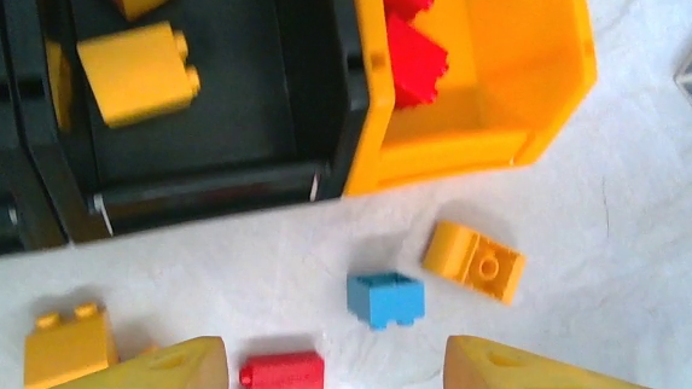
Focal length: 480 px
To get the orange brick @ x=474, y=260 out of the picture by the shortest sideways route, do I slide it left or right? right
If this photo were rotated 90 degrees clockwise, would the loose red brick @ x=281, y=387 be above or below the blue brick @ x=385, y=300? above
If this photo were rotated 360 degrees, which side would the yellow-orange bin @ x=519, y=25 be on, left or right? right
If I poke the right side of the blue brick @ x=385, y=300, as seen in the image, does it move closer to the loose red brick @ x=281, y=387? yes
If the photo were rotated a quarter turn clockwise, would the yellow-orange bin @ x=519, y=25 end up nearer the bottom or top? bottom
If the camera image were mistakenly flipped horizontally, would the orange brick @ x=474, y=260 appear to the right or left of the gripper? left
